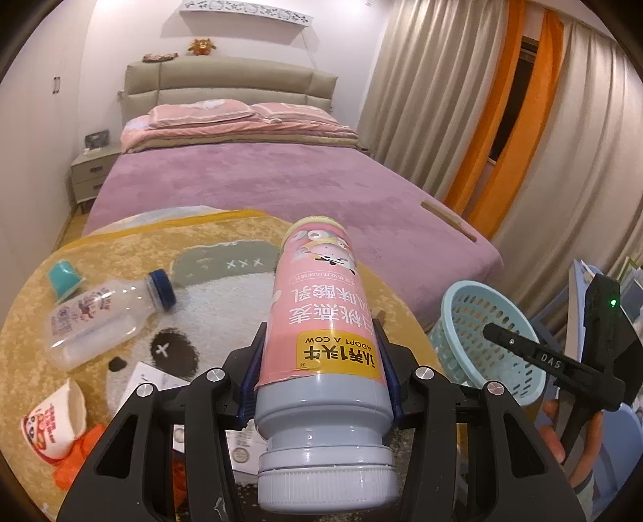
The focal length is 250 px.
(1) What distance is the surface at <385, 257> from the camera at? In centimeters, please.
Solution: Close to 72.3 cm.
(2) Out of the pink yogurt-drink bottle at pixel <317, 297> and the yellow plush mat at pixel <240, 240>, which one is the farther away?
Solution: The yellow plush mat is further away.
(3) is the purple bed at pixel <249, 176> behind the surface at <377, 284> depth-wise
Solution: yes
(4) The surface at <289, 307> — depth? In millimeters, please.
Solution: Roughly 93 mm.
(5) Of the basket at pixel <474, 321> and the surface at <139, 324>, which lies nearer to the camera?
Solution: The nearer one is the surface at <139, 324>.
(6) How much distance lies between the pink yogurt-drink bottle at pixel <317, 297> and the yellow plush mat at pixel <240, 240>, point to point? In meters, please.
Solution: Roughly 0.252 m in a straight line.
